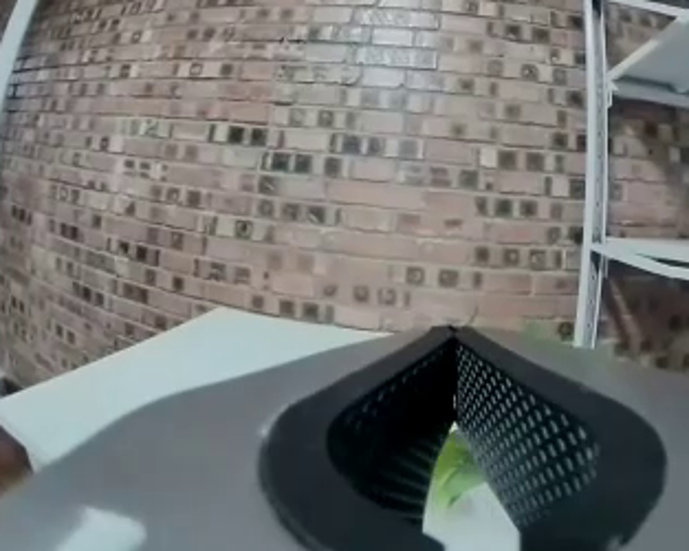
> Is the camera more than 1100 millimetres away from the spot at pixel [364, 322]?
no
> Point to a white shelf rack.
[599, 142]
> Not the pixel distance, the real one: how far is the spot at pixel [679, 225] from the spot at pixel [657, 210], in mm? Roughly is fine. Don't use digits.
ninety millimetres
